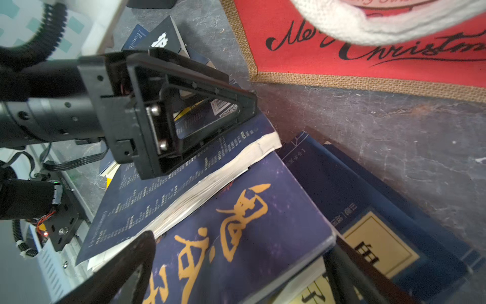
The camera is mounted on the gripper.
<question>Estimate the left/right move needed to align the gripper with the dark blue book near (259, 231). [metres]</question>
<answer>0.011 metres to the right</answer>
<question>In the wrist camera, up or down from the end effector centerline, how far is the dark blue book near (259, 231), in metres?</question>
<answer>0.004 metres up</answer>
